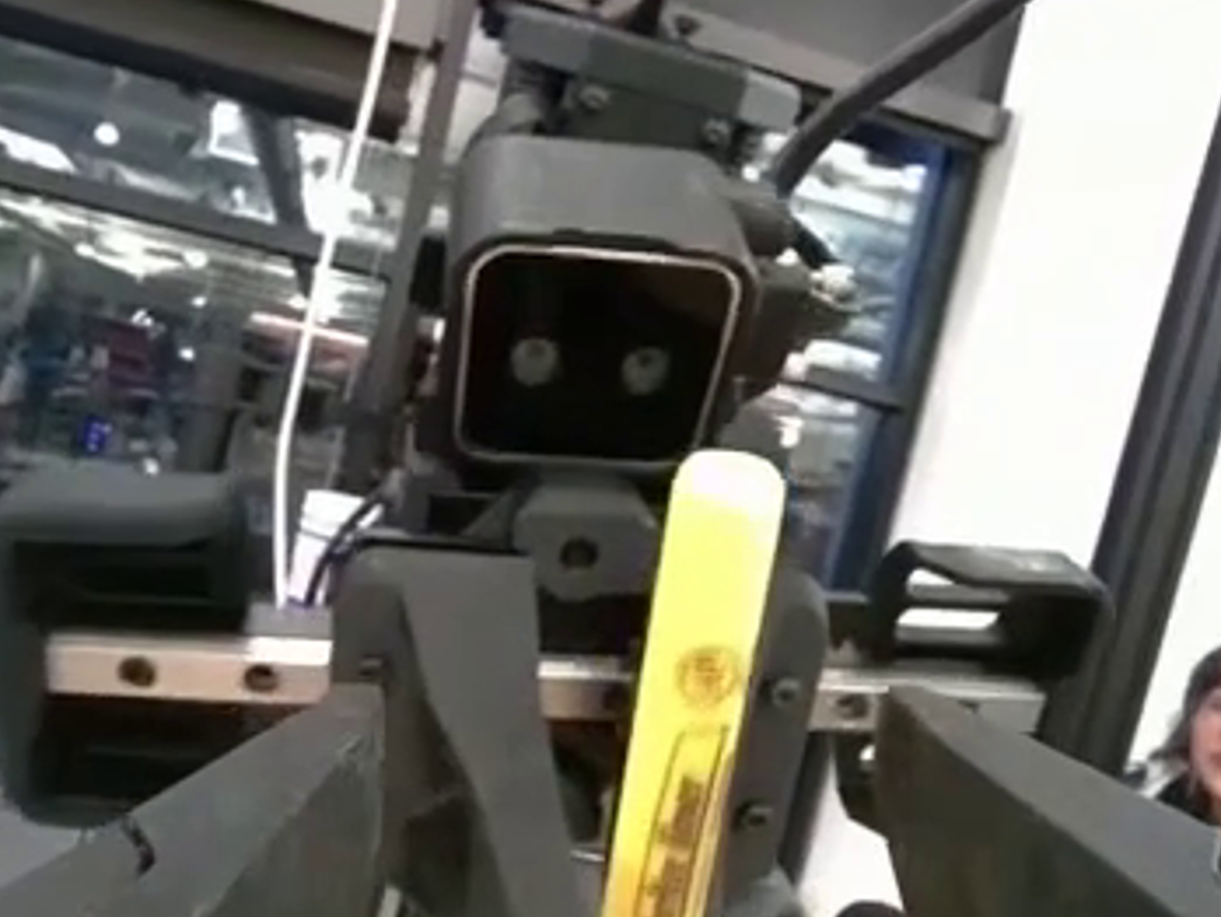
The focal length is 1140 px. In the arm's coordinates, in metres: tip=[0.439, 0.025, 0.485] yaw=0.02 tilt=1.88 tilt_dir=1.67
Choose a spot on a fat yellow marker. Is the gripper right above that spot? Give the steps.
Fat yellow marker: pixel (725, 505)
Going straight down, the gripper lands at: (612, 730)
Offset right in the image ~ 0.005 m
Offset up in the image ~ -0.003 m
Image right, in the arm's axes = (cos(yaw), sin(yaw)) = (cos(0.02), sin(0.02)) = (1.000, 0.020)
Image up, in the arm's axes = (-sin(yaw), cos(yaw)) = (-0.020, 1.000)
Move = offset right * image right + offset up * image up = 0.005 * (1.000, 0.020) + (-0.003) * (-0.020, 1.000) = (0.005, -0.003) m
New position = tip + move = (0.439, 0.025) + (0.005, -0.003) = (0.444, 0.022) m
Distance to move = sqrt(0.005**2 + (-0.003)**2) = 0.006 m
Lined up (within 0.02 m)? 0.006 < 0.02, so yes
